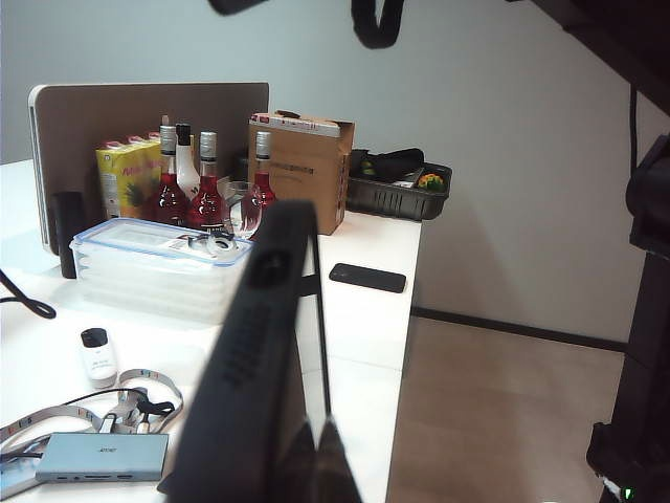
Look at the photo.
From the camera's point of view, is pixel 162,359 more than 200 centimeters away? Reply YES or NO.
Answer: NO
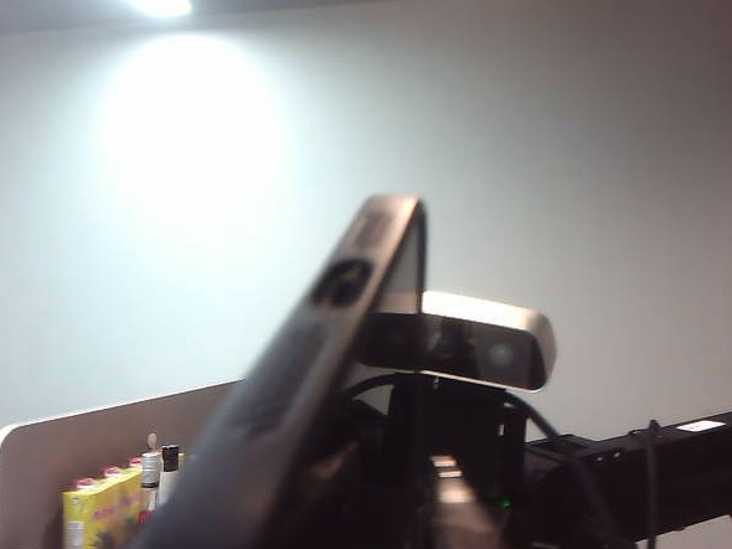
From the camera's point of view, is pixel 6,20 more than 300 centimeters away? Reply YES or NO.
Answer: NO
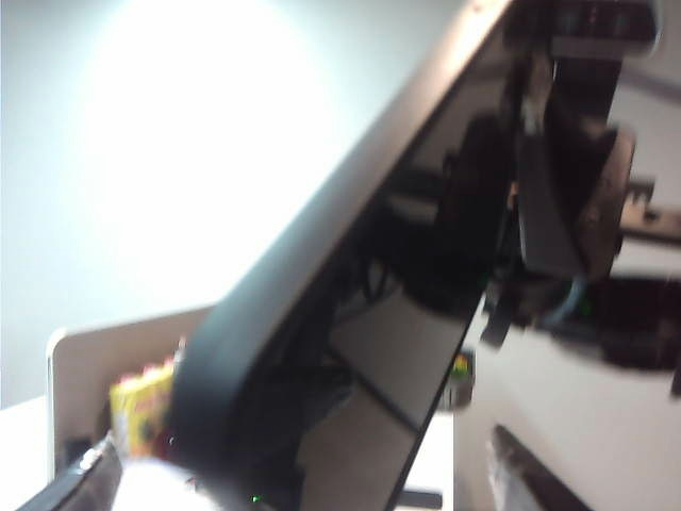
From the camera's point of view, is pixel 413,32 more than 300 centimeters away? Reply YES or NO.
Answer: NO
